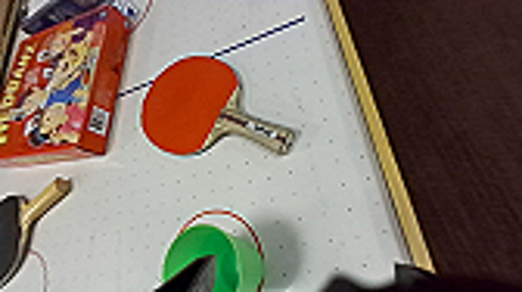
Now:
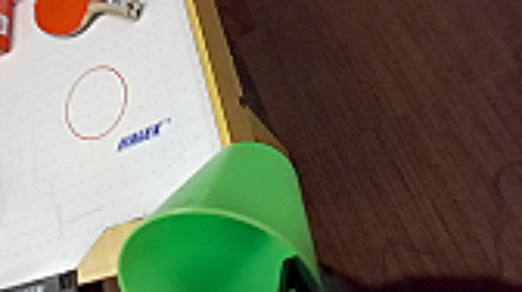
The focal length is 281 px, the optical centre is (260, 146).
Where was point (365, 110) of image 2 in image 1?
[488, 219]
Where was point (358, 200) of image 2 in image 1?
out of view
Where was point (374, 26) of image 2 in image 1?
[499, 115]
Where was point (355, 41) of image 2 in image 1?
[473, 131]
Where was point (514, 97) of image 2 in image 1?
out of view
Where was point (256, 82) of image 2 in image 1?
hidden
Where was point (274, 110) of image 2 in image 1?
hidden
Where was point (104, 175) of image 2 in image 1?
out of view
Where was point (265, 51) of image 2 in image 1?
hidden
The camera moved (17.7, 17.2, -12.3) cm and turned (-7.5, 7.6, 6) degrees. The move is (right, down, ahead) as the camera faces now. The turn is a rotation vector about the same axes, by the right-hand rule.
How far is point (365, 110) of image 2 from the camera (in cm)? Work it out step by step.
In image 1: (488, 219)
Lens distortion: small
With the camera's turn undone = (488, 219) rotated by (7.5, -7.6, -6) degrees = (432, 156)
Disparity in x = 432 - 365 = 67 px
Pixels from centre = 432 - 260 = 172 px
Depth = (focal length * move right - pixels from centre * move ahead) / disparity = (281 * 17.7 - 172 * (-12.3)) / 67 = (4973.7 - (-2115.6)) / 67 = 7089.3 / 67 = 105.8 cm
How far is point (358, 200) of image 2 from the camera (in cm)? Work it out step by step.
In image 1: out of view, so can't triangulate
Estimated depth ~ 100.8 cm
